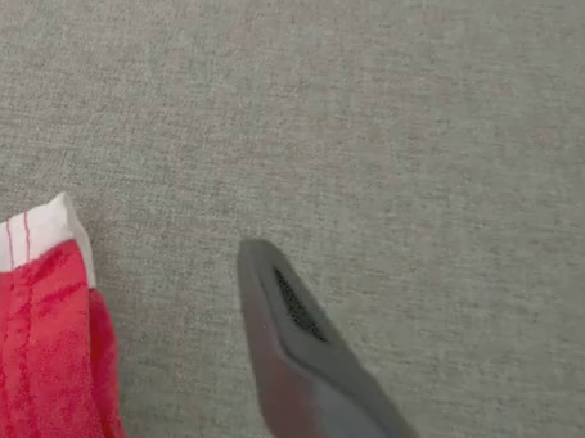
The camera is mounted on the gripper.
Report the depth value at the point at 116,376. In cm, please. 14.9 cm
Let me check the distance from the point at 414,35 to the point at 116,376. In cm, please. 14.6 cm
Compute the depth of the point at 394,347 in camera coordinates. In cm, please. 16.5 cm
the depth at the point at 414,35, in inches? 8.7 in
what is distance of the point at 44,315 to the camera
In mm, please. 139 mm
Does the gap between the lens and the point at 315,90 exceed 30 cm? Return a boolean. false
